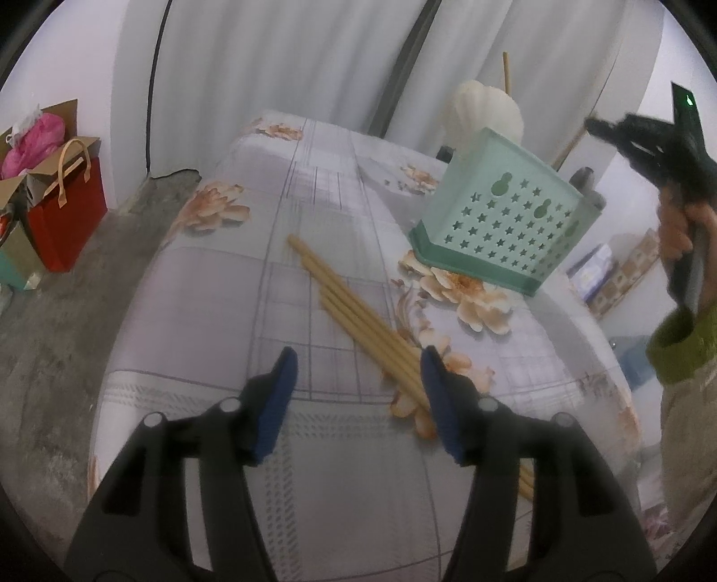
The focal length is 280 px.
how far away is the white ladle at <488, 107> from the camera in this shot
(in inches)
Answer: 6.7 inches from the camera.
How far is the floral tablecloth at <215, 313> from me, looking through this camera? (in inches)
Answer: Close to 5.9 inches.
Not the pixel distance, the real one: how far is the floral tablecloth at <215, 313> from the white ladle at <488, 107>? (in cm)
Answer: Estimated: 25.0 centimeters.
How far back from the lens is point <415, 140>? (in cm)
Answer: Approximately 97.5 centimeters.
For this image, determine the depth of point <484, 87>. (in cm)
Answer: Around 16.8 centimeters.
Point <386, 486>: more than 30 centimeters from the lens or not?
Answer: no
